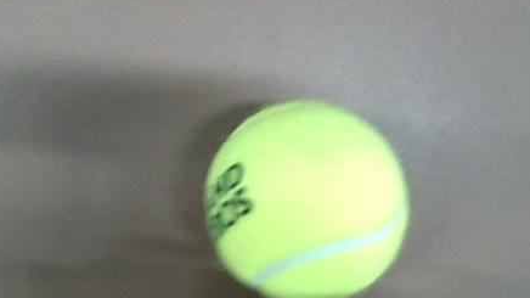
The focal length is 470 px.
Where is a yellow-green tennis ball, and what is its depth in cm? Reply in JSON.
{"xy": [308, 197], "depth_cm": 13.5}
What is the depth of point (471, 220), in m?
0.197
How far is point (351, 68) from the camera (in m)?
0.193
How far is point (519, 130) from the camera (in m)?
0.195
